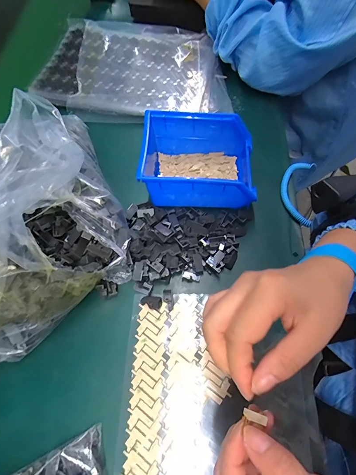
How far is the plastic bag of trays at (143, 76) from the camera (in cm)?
46.1
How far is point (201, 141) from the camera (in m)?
0.320
